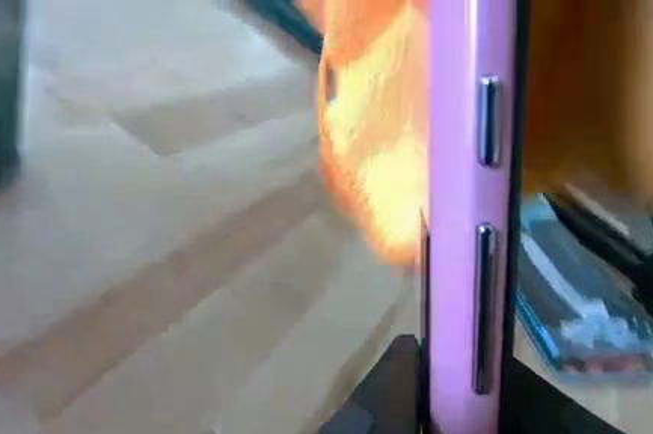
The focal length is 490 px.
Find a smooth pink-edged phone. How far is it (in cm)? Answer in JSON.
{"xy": [475, 67], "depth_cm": 6.2}
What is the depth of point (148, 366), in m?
0.206
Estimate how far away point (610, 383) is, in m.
0.392
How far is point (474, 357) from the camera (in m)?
0.070
